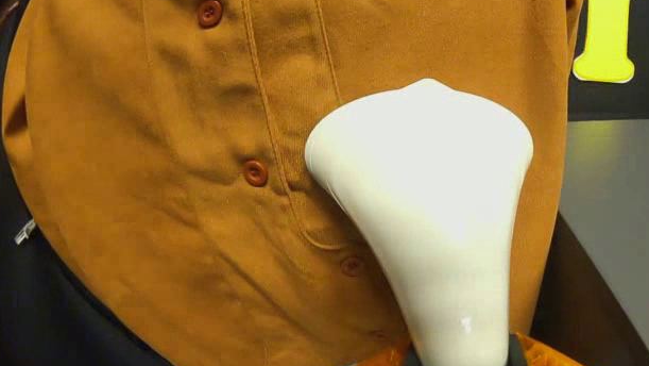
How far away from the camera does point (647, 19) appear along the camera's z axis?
43.0 centimetres

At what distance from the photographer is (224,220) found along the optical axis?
19.9 centimetres

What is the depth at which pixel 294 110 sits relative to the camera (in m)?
0.168

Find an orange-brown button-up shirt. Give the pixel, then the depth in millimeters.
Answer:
(225, 115), 173 millimeters

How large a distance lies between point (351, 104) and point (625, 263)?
0.174 meters

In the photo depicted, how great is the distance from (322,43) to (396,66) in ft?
0.125

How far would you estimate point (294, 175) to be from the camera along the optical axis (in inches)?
7.16

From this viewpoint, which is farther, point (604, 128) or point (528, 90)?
point (604, 128)

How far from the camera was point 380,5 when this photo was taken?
0.464 feet

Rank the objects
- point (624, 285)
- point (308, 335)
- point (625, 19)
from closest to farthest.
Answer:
point (624, 285)
point (308, 335)
point (625, 19)

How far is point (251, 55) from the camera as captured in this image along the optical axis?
158 millimetres

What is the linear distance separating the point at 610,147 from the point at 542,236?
0.136 metres

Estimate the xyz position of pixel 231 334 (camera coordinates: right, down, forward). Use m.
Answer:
(-0.081, 0.123, 0.234)

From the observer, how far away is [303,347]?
0.236 metres

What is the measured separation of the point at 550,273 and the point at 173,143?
0.255 metres

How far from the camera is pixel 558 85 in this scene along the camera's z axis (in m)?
0.137

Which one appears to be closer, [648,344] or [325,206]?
[648,344]

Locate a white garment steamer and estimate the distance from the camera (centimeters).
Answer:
[429, 190], 12.2 centimeters

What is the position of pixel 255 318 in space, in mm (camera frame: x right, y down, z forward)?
(-57, 105, 230)
